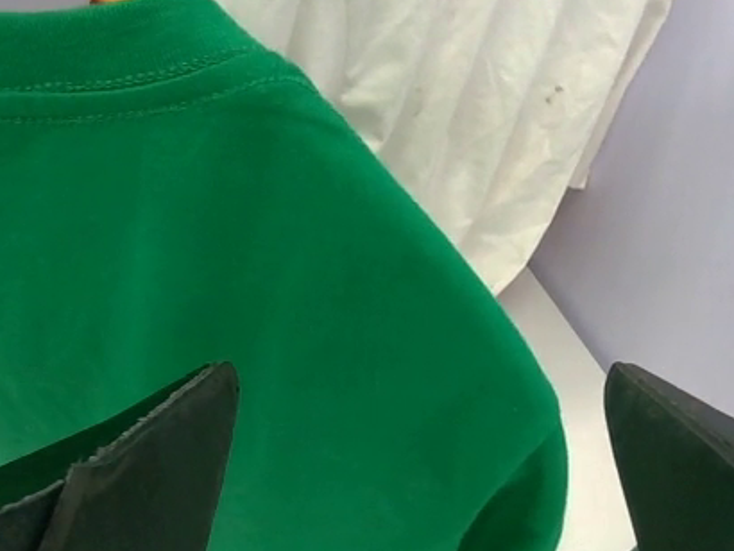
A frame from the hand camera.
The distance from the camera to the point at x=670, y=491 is 11 centimetres.
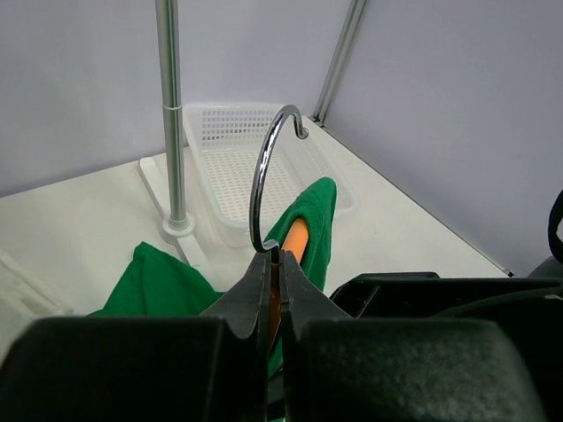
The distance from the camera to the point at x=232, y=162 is 77 centimetres.
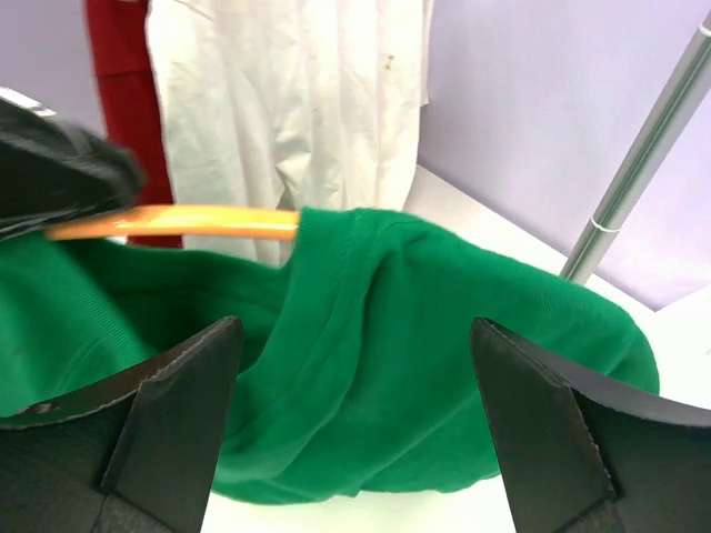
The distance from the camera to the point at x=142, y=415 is 8 centimetres.
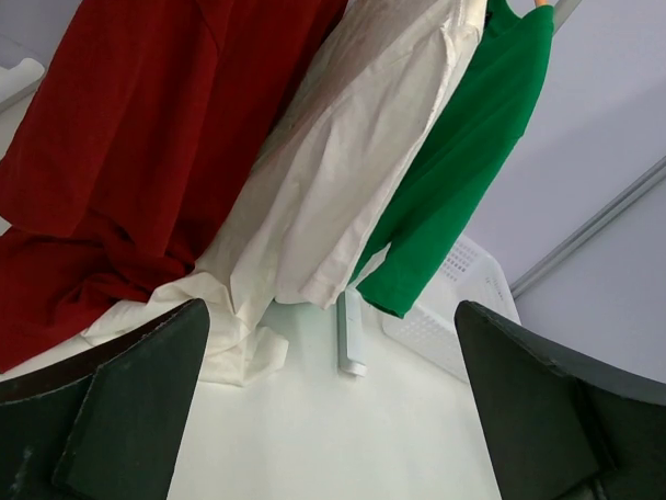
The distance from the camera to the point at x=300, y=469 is 44 centimetres.
